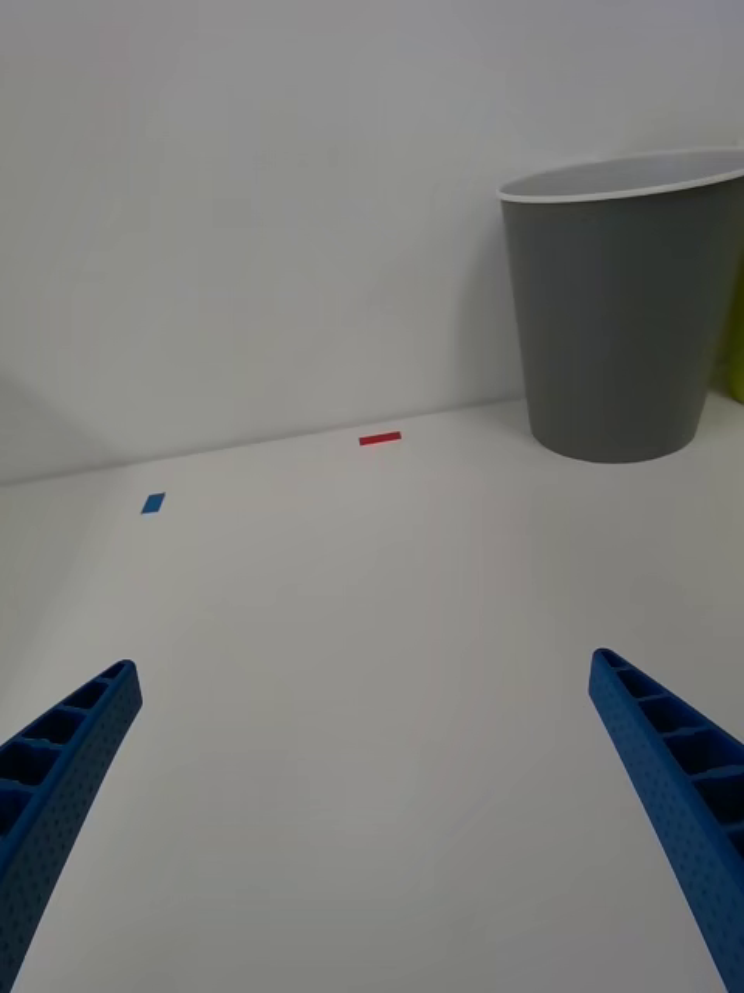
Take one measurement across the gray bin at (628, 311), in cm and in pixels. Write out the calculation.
True span ~ 28.0 cm
Edge pixels: (619, 158), (658, 458)
Span in the image = sqrt((658 - 619)**2 + (458 - 158)**2) = 303 px
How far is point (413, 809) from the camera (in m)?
0.300
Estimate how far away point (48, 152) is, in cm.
53.8
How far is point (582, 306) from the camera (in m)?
0.464
